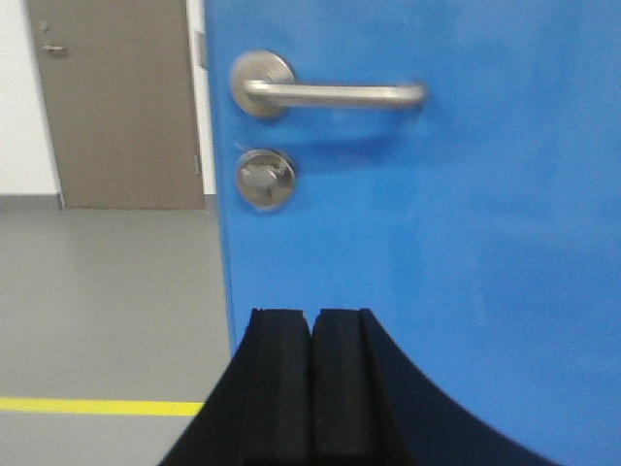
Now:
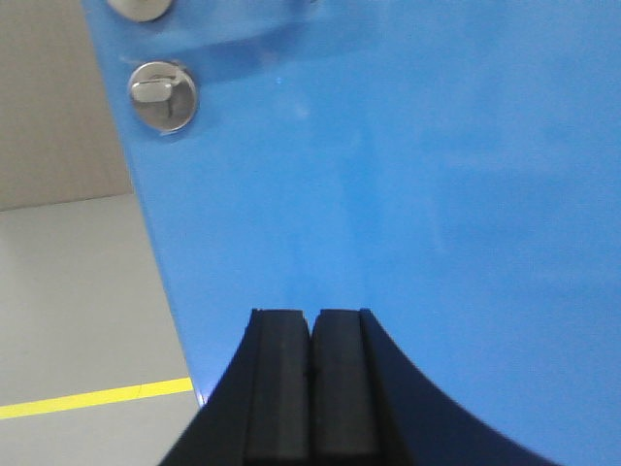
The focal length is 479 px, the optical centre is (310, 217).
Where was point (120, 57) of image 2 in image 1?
[235, 142]
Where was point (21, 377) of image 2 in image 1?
[66, 373]
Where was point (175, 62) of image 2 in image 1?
[280, 153]
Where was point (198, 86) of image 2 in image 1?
[296, 175]
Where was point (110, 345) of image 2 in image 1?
[151, 356]
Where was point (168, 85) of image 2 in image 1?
[272, 174]
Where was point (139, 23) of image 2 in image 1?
[256, 119]
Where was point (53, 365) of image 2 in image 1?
[97, 367]
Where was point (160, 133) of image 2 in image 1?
[256, 208]
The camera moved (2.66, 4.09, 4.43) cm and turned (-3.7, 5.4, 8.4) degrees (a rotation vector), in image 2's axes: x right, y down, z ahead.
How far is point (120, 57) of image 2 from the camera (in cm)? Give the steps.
In image 1: (235, 142)
Lens distortion: small
Without the rotation = (235, 142) rotated by (3.7, -5.4, -8.4) degrees = (174, 124)
Disparity in y = 124 - 57 = 67 px
Pixels from centre = 124 - 217 = -93 px
Depth = (focal length × move down - pixels from centre × move ahead) / disparity = (479 × 4.09 - (-93) × 4.43) / 67 = (1959.11 - (-411.99)) / 67 = 2371.1 / 67 = 35.4 cm
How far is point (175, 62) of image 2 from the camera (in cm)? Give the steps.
In image 1: (280, 153)
Lens distortion: small
Without the rotation = (280, 153) rotated by (3.7, -5.4, -8.4) degrees = (222, 129)
Disparity in y = 129 - 62 = 67 px
Pixels from centre = 129 - 217 = -88 px
Depth = (focal length × move down - pixels from centre × move ahead) / disparity = (479 × 4.09 - (-88) × 4.43) / 67 = (1959.11 - (-389.84)) / 67 = 2348.95 / 67 = 35.1 cm
